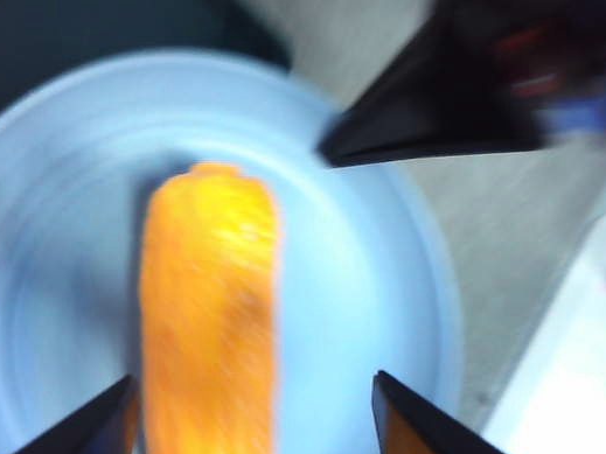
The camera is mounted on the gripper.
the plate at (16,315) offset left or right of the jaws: Left by 9.2 centimeters.
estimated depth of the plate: 20.2 centimeters.
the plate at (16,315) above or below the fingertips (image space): Above.
